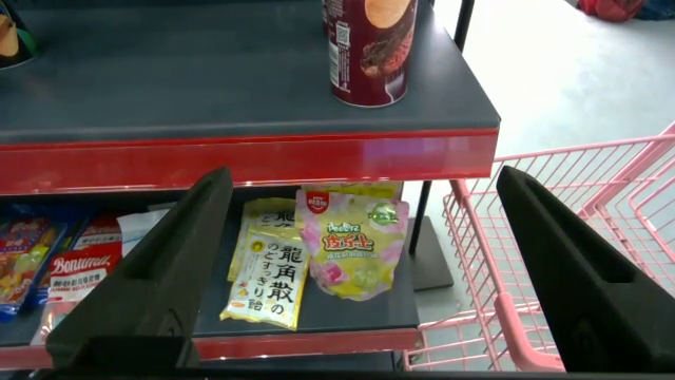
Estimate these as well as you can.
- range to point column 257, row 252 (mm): 671
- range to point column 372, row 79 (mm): 268
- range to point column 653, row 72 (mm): 2119
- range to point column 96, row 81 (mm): 321
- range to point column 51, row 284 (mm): 591
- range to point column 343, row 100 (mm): 290
